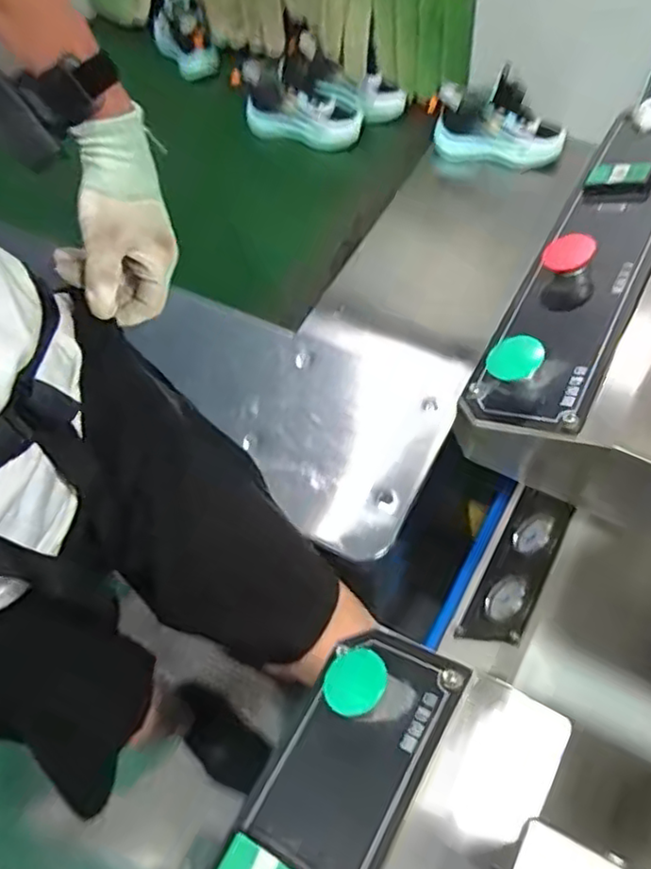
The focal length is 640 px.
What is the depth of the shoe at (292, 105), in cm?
109.7
